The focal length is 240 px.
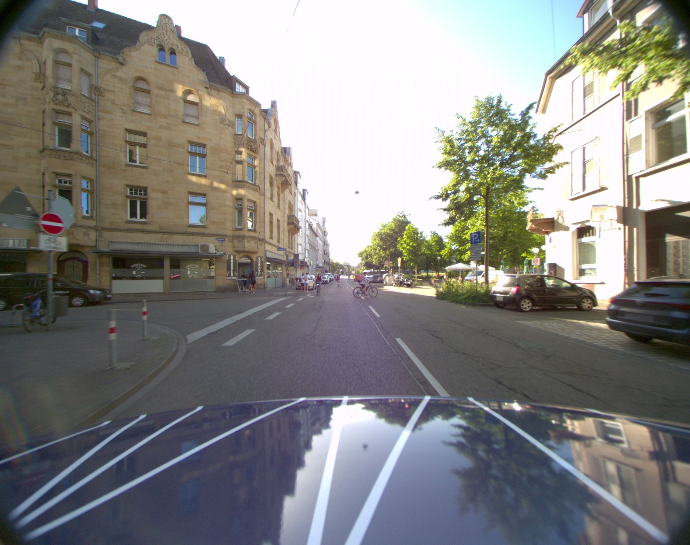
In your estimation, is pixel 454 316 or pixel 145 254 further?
pixel 145 254

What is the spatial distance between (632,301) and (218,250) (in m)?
21.2

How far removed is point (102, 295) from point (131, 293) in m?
3.95

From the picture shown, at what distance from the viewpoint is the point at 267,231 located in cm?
2299

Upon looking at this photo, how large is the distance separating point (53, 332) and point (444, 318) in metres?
12.3

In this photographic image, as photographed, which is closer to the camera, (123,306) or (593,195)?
(593,195)

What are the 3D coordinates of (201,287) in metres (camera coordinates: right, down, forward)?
(-11.02, 0.95, 18.43)

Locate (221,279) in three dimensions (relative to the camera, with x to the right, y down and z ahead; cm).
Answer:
(-980, 31, 1895)

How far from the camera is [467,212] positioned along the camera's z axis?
13.6m

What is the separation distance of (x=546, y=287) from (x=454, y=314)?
3504 millimetres

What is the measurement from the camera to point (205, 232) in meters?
18.5

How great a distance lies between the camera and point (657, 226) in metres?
9.79

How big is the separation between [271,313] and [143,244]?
43.4 feet

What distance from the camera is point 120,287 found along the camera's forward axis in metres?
16.5

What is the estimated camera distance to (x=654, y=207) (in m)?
9.73

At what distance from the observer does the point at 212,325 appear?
8.18 m

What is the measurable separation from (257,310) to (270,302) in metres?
3.21

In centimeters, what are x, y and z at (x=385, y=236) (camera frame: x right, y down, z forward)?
(625, -610, 3856)

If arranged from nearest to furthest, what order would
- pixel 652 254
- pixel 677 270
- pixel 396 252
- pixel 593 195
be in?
pixel 677 270
pixel 652 254
pixel 593 195
pixel 396 252

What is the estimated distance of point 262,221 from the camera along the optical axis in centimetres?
2196

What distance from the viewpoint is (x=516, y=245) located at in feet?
99.5

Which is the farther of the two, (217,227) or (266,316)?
(217,227)

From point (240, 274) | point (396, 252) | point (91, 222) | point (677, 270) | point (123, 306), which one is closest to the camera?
point (677, 270)
